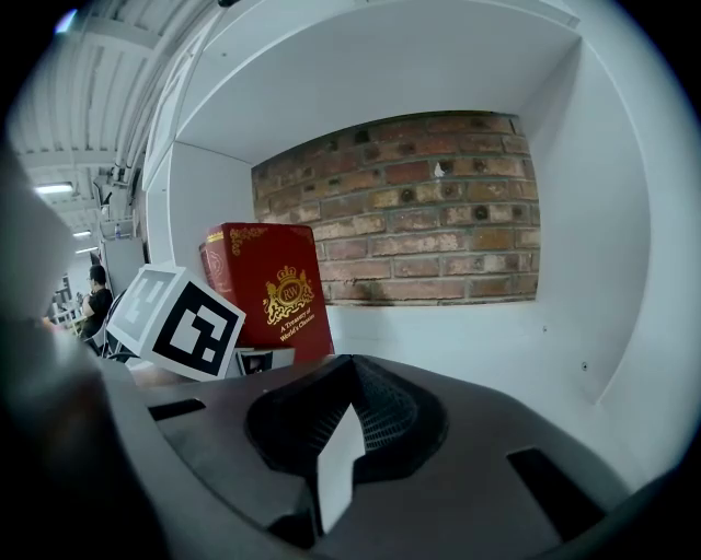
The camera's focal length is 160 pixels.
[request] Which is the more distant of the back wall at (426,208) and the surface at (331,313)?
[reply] surface at (331,313)
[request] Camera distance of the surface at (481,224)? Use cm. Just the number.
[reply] 32.3
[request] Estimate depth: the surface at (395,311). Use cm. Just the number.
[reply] 37.6
